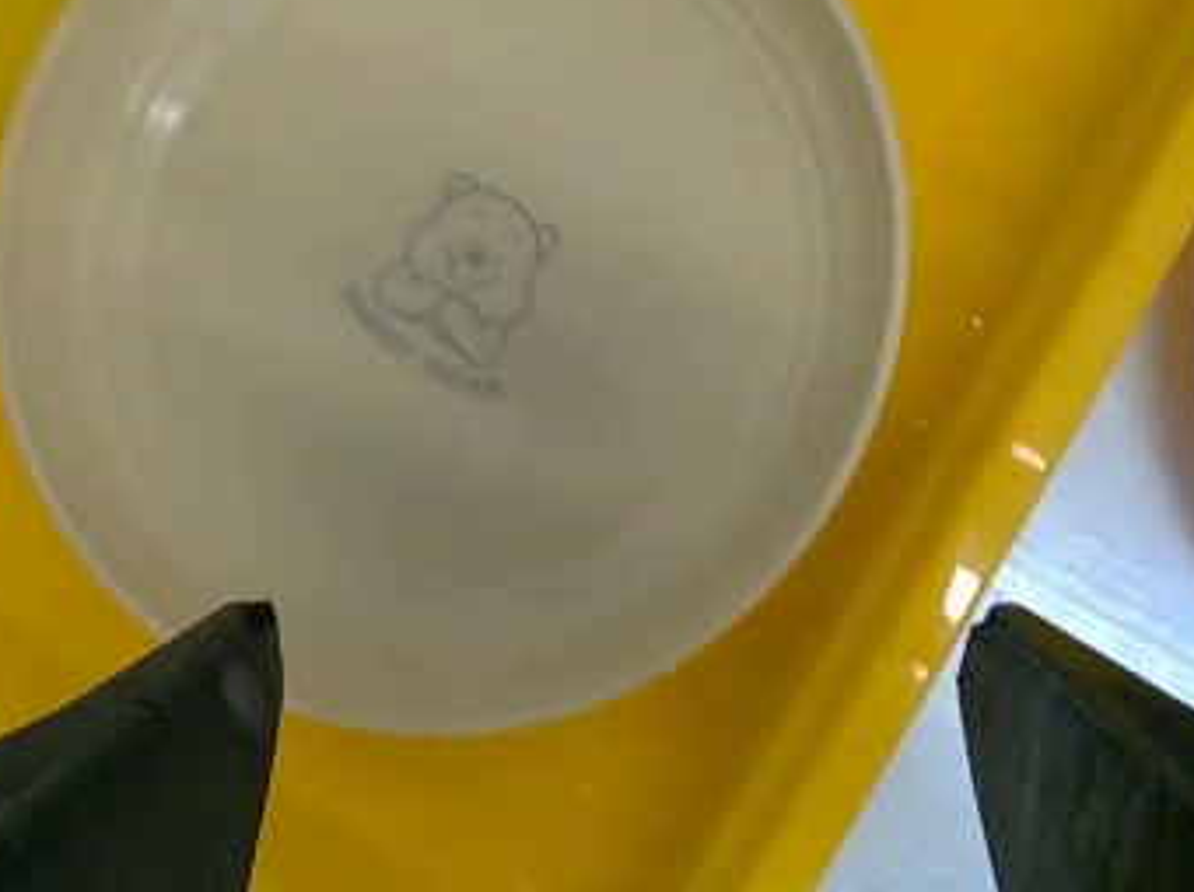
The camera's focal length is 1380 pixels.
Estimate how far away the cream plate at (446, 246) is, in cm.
30.0
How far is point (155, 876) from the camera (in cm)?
10.8
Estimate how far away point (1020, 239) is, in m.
0.305
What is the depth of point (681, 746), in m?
0.307
